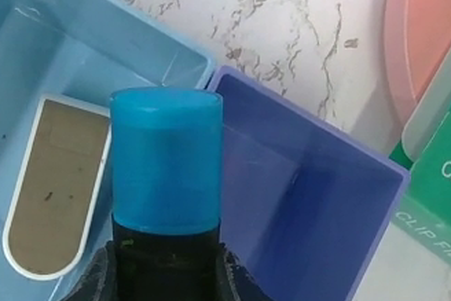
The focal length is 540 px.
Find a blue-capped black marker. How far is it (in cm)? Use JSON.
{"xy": [167, 128], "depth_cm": 11.2}
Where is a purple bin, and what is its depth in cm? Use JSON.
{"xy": [310, 197], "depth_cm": 22.2}
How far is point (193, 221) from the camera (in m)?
0.12
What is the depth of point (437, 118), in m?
0.20
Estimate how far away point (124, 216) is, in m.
0.12
